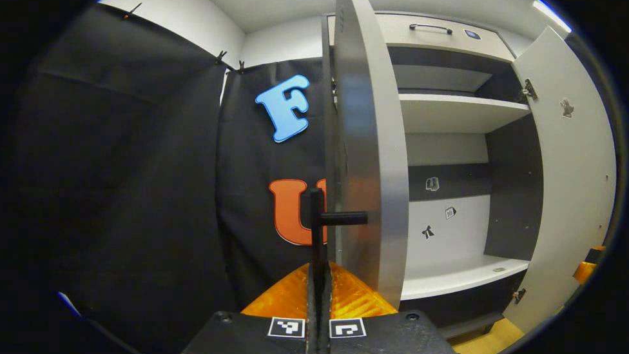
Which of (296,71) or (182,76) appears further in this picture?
(296,71)

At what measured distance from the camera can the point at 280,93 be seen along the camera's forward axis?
57.9 cm

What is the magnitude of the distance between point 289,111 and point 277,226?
0.370 m

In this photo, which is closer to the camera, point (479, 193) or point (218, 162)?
point (479, 193)

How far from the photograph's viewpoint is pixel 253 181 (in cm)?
56.7

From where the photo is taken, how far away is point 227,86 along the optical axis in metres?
0.609

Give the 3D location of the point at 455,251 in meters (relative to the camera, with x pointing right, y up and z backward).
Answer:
(0.310, -0.191, -0.350)

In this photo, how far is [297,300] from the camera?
0.088 m

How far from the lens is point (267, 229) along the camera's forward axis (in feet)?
1.790

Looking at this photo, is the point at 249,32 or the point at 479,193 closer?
the point at 479,193

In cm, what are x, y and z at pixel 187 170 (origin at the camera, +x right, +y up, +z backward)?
(-33.6, 1.8, -47.3)

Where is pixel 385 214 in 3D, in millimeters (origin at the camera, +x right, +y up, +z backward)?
(36, -22, -99)

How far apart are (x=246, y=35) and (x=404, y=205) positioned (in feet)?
5.028

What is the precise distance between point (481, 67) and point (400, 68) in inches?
6.99

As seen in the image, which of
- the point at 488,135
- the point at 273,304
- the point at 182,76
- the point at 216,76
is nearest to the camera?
the point at 273,304

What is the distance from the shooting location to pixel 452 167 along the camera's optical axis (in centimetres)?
36.8

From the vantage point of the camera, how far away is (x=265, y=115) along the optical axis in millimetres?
582

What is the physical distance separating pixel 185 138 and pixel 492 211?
78.3 centimetres

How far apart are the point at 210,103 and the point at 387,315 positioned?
684mm

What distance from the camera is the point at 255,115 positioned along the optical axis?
1.930ft

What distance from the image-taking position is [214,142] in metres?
0.570

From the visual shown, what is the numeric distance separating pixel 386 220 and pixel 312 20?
4.632 feet

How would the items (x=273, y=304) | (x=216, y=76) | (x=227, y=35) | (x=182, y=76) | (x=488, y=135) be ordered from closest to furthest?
(x=273, y=304), (x=488, y=135), (x=182, y=76), (x=216, y=76), (x=227, y=35)
